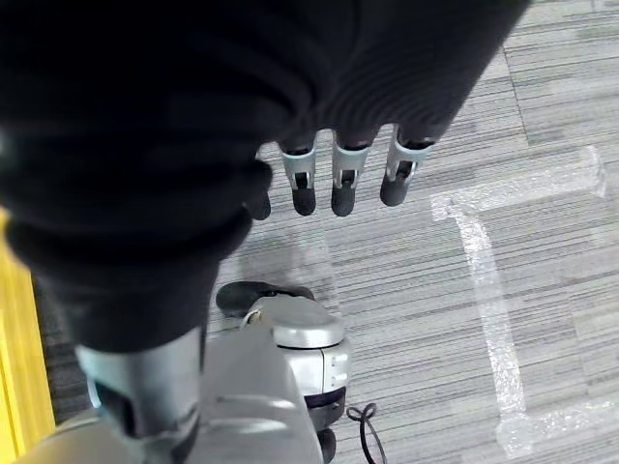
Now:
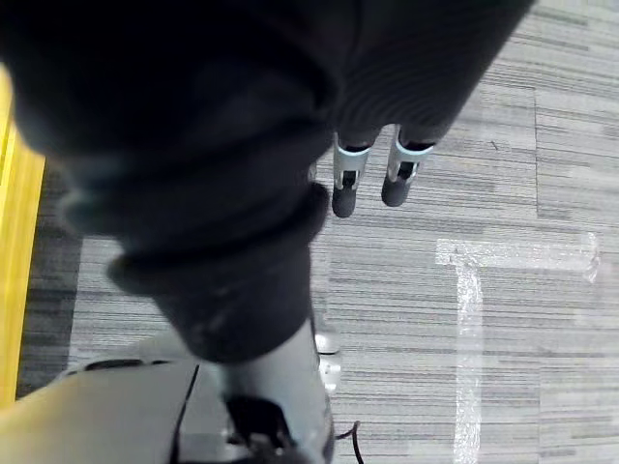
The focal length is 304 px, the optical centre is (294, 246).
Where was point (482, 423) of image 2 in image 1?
[520, 367]
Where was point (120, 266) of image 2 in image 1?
on the gripper
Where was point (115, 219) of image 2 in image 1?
on the gripper
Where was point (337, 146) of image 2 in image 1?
on the gripper
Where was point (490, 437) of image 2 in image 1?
[532, 378]
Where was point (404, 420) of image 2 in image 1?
[440, 381]
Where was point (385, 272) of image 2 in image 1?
[385, 242]
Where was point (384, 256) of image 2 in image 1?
[380, 227]
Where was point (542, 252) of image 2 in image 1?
[542, 180]
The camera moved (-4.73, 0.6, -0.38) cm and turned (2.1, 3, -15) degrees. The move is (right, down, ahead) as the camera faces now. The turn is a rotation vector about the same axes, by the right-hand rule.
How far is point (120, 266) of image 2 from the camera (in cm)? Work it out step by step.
Match in image 1: it moves with the camera, so can't triangulate
Estimated depth ~ 6.9 cm
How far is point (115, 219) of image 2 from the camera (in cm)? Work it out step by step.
Match in image 1: it moves with the camera, so can't triangulate
Estimated depth ~ 6.2 cm
